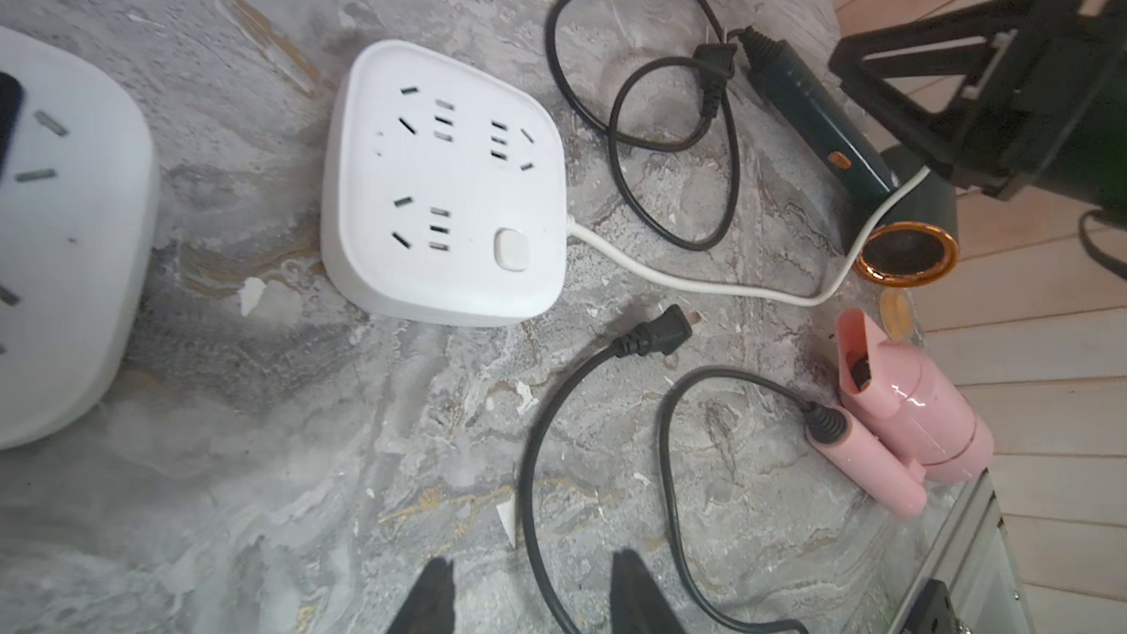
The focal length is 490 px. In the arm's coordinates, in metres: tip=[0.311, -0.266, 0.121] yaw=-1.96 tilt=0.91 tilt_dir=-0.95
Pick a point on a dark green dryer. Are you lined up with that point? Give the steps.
Dark green dryer: pixel (821, 125)
Where the gripper would land if lowered straight down: (374, 513)
Offset right in the image ≈ 0.324 m
Offset up in the image ≈ 0.251 m
Image right, in the arm's axes = (cos(yaw), sin(yaw)) = (cos(-1.96), sin(-1.96)) = (-0.379, -0.925)
Image up, in the arm's axes = (-sin(yaw), cos(yaw)) = (0.925, -0.379)
Move = offset right · image right + offset up · image up = 0.324 · (-0.379, -0.925) + 0.251 · (0.925, -0.379) = (0.109, -0.395) m
Target = tip + move = (0.311, -0.266) + (0.109, -0.395) = (0.420, -0.661) m
Distance to move = √(0.109² + (-0.395)²) = 0.410 m
Lined up (within 0.02 m)? 0.410 ≥ 0.02, so no
